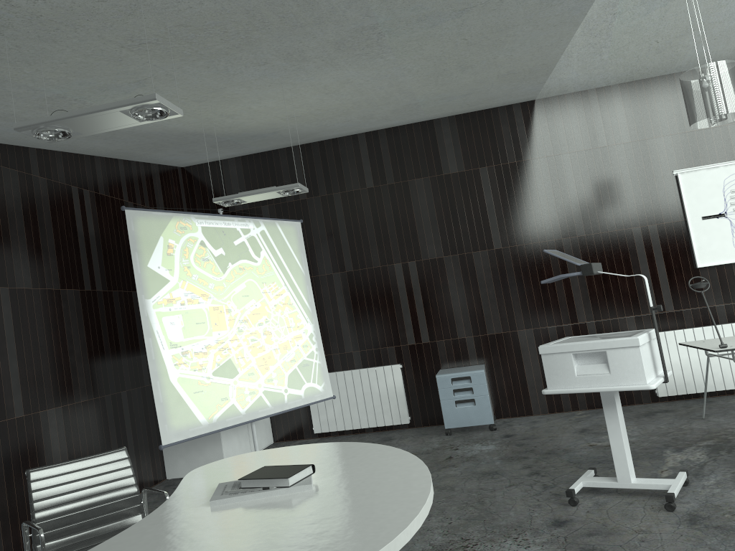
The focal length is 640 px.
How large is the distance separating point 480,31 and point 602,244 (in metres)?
3.43

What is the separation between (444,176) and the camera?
6834 mm

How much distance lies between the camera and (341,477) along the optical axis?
199 cm

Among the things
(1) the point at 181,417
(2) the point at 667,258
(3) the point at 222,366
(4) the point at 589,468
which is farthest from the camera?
(2) the point at 667,258

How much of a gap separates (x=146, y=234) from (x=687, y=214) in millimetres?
5080

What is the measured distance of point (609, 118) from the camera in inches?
258

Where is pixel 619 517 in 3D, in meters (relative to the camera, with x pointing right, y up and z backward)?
(1.34, -1.29, -3.39)

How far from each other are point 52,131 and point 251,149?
447cm

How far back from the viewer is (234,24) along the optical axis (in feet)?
9.61

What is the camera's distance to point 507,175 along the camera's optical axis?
6.71 metres

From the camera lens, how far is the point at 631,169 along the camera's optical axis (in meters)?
6.48

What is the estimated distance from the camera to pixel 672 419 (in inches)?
217

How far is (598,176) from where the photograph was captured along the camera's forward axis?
653 cm

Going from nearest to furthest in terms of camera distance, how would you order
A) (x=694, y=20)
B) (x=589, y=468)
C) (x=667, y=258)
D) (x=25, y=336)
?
(x=589, y=468) → (x=25, y=336) → (x=694, y=20) → (x=667, y=258)

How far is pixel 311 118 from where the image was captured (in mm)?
5653

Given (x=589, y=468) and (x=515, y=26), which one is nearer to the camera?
(x=515, y=26)

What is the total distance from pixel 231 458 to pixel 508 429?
4052mm

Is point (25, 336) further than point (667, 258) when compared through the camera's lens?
No

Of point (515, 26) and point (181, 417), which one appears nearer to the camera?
point (515, 26)

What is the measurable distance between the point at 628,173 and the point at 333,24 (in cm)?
436

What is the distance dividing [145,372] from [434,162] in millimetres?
3626

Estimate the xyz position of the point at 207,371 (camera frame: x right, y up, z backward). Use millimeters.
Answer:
(-1277, -772, -5091)

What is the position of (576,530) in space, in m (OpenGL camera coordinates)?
(1.08, -1.32, -3.29)
